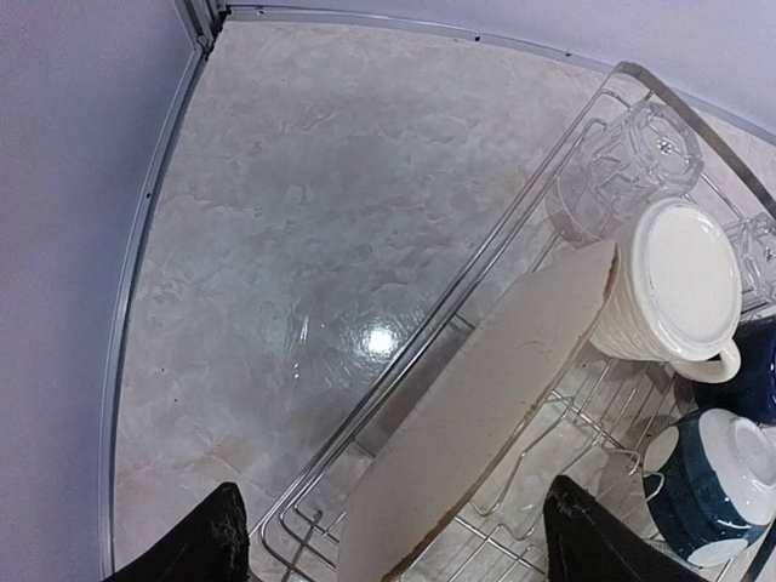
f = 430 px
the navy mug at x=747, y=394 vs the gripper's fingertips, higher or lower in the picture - higher
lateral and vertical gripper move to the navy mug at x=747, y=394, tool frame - right by 25.3 cm / down by 7.7 cm
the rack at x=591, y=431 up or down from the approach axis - down
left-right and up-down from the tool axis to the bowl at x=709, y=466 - right by 19.0 cm / down by 9.0 cm
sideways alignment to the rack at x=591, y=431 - right by 15.7 cm
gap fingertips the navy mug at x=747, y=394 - 28.5 cm
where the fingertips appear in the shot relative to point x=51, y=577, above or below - above
